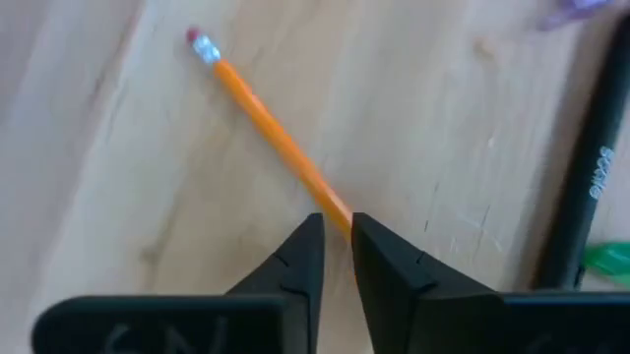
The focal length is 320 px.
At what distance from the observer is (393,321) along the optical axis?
0.07 meters

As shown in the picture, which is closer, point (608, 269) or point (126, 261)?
point (608, 269)

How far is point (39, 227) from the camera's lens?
0.14 meters

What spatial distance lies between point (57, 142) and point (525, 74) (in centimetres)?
19.6

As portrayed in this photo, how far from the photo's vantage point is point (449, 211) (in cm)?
12.0

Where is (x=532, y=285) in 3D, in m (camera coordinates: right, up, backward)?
(0.079, -0.039, -0.114)

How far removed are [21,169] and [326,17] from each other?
5.81 inches

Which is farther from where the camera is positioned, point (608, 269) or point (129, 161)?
point (129, 161)

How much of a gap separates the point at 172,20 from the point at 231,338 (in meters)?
0.14

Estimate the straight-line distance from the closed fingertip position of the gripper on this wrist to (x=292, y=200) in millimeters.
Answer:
25

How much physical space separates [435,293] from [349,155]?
74mm

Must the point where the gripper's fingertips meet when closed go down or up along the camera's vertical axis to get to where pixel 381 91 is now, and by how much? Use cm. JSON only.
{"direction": "up", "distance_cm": 5.2}

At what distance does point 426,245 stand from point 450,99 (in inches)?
2.25

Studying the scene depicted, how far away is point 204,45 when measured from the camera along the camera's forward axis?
135 millimetres

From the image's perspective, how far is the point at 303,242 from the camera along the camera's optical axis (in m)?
0.08

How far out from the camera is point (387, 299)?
7.3 cm

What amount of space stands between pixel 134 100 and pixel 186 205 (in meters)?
0.05

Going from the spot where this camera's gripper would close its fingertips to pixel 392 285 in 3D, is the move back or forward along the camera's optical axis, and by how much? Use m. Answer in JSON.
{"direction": "back", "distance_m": 0.040}

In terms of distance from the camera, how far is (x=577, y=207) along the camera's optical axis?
108mm

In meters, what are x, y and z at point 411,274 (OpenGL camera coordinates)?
(0.020, -0.020, -0.065)

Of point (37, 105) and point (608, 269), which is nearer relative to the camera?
point (608, 269)

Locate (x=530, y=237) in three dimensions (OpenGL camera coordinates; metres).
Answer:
(0.079, -0.022, -0.116)

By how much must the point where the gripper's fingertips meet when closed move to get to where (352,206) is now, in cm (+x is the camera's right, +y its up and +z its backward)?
(0.4, 0.7, -1.2)

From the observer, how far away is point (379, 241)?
8.2 centimetres

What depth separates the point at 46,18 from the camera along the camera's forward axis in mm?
145
